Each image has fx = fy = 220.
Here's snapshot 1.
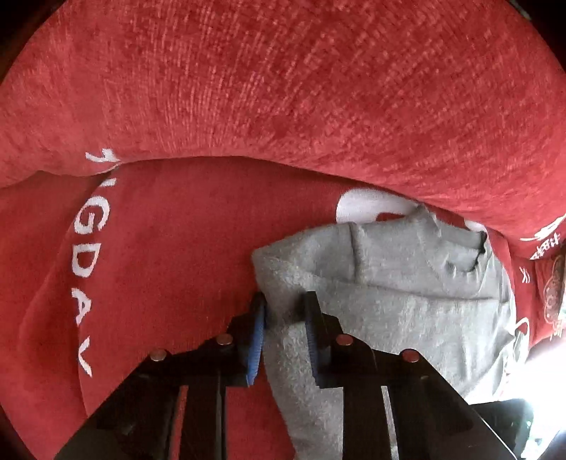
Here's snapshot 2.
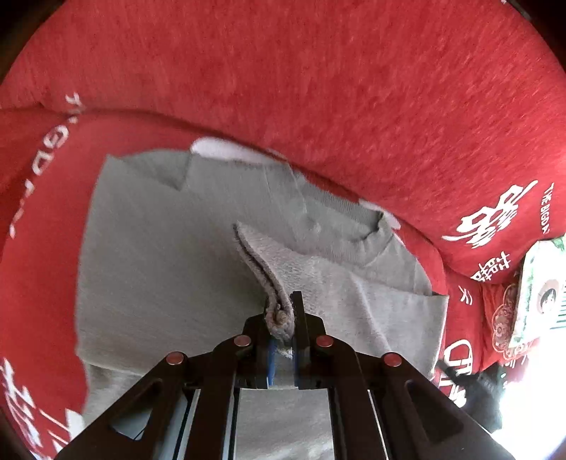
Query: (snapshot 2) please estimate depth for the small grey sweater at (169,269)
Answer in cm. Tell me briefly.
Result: It's roughly 15.2 cm from the lens.
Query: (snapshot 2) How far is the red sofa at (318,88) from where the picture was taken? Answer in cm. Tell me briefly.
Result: It's about 12.4 cm away.
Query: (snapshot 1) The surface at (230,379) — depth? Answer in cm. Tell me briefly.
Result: The camera is 6.7 cm from the surface at (230,379).
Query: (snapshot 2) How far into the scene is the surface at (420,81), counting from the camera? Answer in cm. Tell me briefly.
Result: Maybe 9.4 cm.
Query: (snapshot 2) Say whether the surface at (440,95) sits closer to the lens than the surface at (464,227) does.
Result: Yep
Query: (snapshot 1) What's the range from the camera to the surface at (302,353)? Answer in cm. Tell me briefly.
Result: The depth is 11.4 cm.
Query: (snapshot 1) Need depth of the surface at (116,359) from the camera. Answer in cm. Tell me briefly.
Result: It's roughly 11.4 cm from the lens.
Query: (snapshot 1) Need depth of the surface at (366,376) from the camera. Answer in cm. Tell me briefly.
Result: Roughly 6.1 cm from the viewpoint.
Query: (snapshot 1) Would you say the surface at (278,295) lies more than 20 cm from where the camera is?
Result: Nope
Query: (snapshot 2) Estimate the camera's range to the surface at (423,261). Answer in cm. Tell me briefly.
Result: 35.2 cm, roughly.
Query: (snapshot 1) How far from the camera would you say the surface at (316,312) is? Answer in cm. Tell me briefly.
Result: The depth is 10.5 cm.
